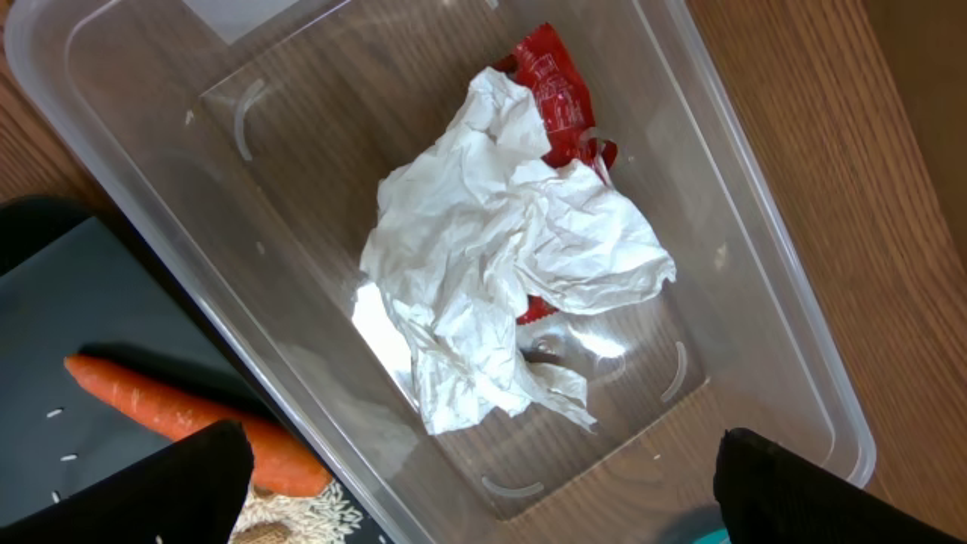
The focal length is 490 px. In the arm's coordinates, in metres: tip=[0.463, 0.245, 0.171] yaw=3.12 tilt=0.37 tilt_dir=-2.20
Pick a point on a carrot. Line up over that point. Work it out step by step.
Carrot: at (180, 408)
Spot straight below the gripper: (421, 300)
Error right in the picture: about -0.113 m
Error up in the picture: about -0.052 m
Picture right, in the arm's axes = (cos(yaw), sin(yaw)) = (cos(3.12), sin(3.12)) = (-1.000, 0.022)
Picture up, in the arm's axes = (-sin(yaw), cos(yaw)) = (-0.022, -1.000)
Move = error right * picture right + error up * picture up = -0.113 * (-1.000, 0.022) + (-0.052) * (-0.022, -1.000) = (0.114, 0.050) m
Target = tip + move = (0.463, 0.245) + (0.114, 0.050) = (0.577, 0.295) m
Length of the move = sqrt(0.114^2 + 0.050^2) = 0.124 m
Lined up before the move (within 0.02 m)? 0.124 >= 0.02, so no
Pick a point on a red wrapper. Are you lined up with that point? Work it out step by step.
Red wrapper: at (552, 83)
Spot straight below the gripper: (421, 300)
Error right in the picture: about 0.057 m
Error up in the picture: about 0.097 m
Picture right, in the arm's axes = (cos(yaw), sin(yaw)) = (cos(3.12), sin(3.12)) = (-1.000, 0.022)
Picture up, in the arm's axes = (-sin(yaw), cos(yaw)) = (-0.022, -1.000)
Move = error right * picture right + error up * picture up = 0.057 * (-1.000, 0.022) + 0.097 * (-0.022, -1.000) = (-0.059, -0.096) m
Target = tip + move = (0.463, 0.245) + (-0.059, -0.096) = (0.404, 0.149) m
Length of the move = sqrt((-0.059)^2 + (-0.096)^2) = 0.113 m
Lined up (within 0.02 m)? 0.113 >= 0.02, so no
